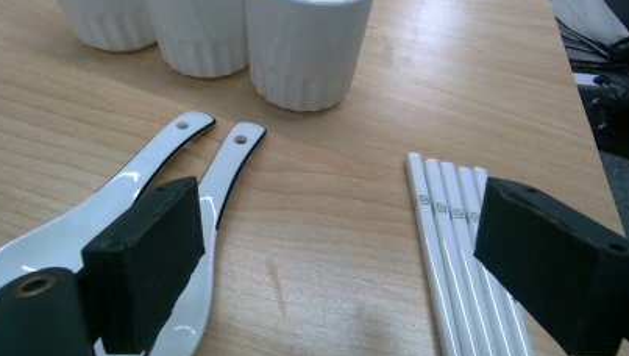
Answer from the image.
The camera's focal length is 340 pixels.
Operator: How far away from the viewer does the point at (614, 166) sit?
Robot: 119.6cm
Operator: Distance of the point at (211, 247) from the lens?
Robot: 13.5cm
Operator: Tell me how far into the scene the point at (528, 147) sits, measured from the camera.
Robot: 20.4cm
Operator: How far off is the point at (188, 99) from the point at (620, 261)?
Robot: 19.7cm
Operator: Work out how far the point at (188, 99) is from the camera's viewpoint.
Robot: 19.7cm
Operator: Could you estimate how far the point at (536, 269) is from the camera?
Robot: 7.6cm
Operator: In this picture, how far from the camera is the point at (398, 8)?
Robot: 28.6cm
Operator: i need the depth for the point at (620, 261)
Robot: 6.2cm
